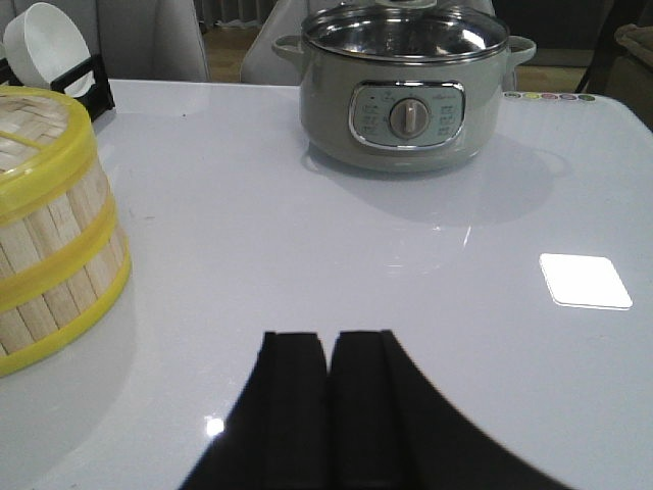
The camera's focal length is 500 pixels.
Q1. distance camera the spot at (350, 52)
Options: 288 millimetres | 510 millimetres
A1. 510 millimetres

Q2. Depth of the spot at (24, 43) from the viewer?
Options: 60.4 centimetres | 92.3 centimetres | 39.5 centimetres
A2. 60.4 centimetres

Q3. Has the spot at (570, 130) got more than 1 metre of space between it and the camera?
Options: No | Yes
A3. No

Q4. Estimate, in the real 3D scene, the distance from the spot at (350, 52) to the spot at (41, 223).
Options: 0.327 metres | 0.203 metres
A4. 0.327 metres

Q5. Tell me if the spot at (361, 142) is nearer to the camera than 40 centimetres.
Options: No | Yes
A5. No

